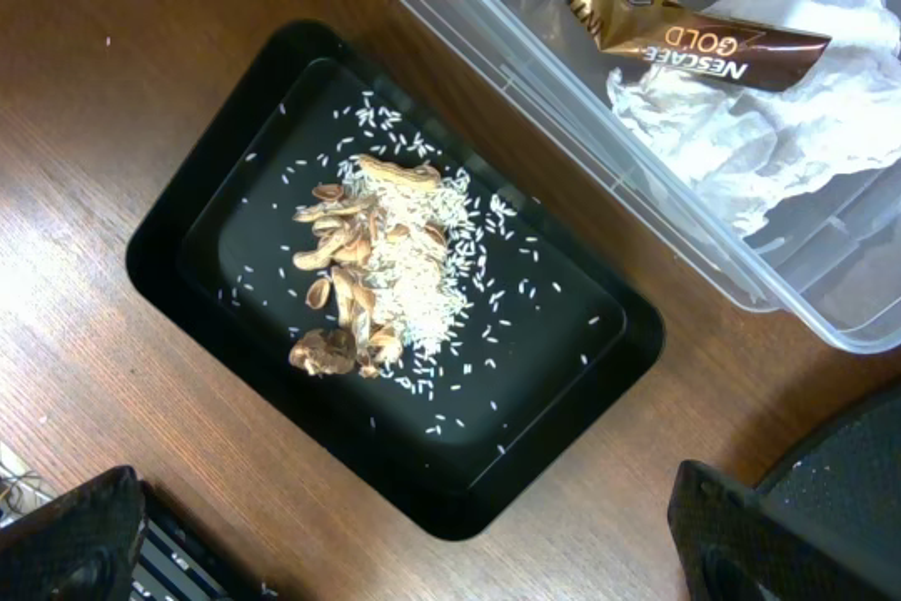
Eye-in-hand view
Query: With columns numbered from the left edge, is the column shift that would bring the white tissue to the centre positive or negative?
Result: Negative
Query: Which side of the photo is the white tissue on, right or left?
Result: Right
